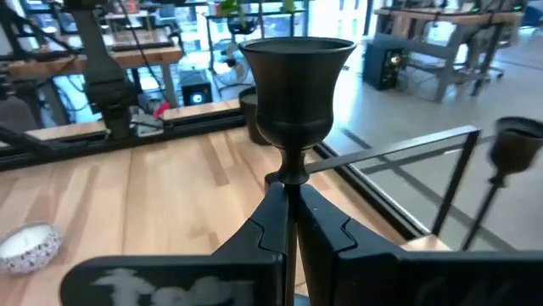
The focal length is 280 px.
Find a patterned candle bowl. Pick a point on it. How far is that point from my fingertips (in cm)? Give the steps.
Where the fingertips would meet: at (297, 198), depth ≈ 10.9 cm
Patterned candle bowl: at (30, 243), depth ≈ 32.8 cm
Ahead = object depth − fingertip depth = 32.8 − 10.9 = 21.9 cm
Right of the fingertips ≈ -29.7 cm
Down from the fingertips ≈ 9.1 cm
Straight-line distance = √(ahead² + right² + down²) = √(21.9² + (-29.7)² + 9.1²) = 38.0 cm
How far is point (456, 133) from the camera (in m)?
0.242
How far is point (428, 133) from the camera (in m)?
2.407
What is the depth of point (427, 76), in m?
3.378
